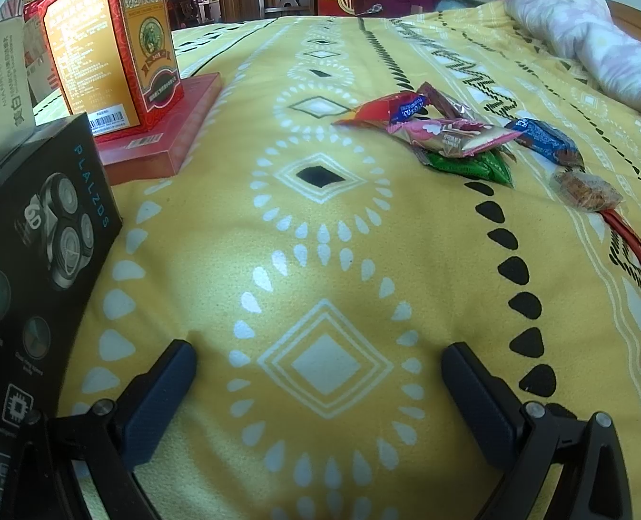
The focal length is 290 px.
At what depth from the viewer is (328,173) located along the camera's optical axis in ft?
0.492

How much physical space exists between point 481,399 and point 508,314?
0.149ft

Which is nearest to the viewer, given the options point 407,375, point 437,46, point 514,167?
point 407,375

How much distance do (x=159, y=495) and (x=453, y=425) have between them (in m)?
0.103

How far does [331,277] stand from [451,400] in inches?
2.51

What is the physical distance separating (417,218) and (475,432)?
94mm

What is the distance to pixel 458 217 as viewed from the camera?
0.431 ft

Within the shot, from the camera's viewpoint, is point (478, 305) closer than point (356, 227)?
Yes

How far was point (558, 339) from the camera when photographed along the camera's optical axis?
9.0cm

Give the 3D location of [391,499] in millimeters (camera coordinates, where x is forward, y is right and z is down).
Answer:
(65, 23, 73)

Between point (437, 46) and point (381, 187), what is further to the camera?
point (437, 46)

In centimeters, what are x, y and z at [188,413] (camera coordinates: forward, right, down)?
(8.1, -4.4, 5.2)

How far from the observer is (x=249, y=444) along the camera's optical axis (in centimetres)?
7.6

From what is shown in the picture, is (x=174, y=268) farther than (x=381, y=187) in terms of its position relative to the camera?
No

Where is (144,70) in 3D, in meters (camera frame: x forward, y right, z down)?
(0.146, -0.123, -0.135)

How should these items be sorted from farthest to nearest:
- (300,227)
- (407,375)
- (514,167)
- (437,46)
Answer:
(437,46) → (514,167) → (300,227) → (407,375)

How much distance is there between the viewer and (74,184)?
0.282 ft

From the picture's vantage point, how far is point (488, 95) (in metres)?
0.278

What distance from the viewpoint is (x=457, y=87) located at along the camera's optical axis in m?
0.282

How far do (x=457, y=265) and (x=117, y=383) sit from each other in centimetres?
14.1

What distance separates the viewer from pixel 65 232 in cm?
8.2

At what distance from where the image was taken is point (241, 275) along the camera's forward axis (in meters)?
0.109

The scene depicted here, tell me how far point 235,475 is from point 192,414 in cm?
2.5
